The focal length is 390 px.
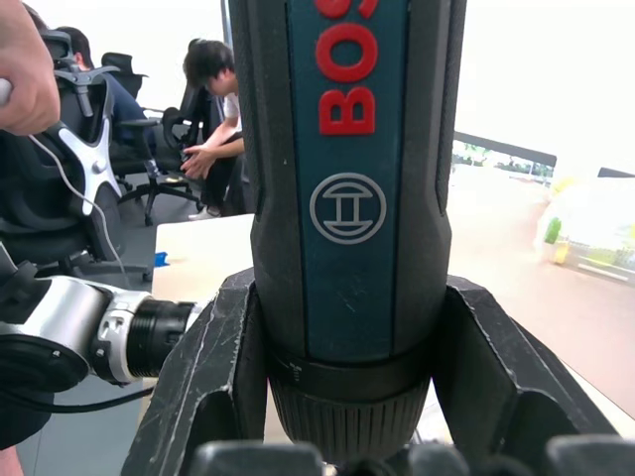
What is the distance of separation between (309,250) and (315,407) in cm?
3.5

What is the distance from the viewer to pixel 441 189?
63 millimetres

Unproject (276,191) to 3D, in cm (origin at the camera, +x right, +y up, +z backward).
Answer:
(-0.7, 0.6, -6.2)

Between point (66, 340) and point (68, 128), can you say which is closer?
point (66, 340)

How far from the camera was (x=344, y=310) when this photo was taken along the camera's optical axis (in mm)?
67

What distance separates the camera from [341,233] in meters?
0.062

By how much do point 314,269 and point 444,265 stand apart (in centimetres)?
2.4

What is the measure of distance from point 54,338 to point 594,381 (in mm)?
434

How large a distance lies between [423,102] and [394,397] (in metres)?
0.055

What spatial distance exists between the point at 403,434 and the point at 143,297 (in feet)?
0.868

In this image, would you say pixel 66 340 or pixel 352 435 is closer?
pixel 352 435

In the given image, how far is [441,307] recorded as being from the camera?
74 millimetres

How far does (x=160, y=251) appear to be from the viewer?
0.580 m

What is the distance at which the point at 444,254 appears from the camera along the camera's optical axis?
0.222ft

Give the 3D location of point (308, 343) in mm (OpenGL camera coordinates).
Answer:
(-2, -20, -70)

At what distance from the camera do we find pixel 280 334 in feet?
0.238

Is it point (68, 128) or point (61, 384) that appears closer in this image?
point (61, 384)

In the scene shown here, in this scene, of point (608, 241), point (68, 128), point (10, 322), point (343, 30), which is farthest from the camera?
point (68, 128)

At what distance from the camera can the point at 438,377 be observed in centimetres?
8.3

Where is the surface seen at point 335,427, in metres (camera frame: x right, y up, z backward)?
(0.003, -0.040, -0.080)

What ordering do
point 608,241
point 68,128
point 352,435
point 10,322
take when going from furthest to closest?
point 68,128 > point 608,241 > point 10,322 > point 352,435

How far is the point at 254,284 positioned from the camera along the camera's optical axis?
0.259 ft

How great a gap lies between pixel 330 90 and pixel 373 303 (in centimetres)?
3.5
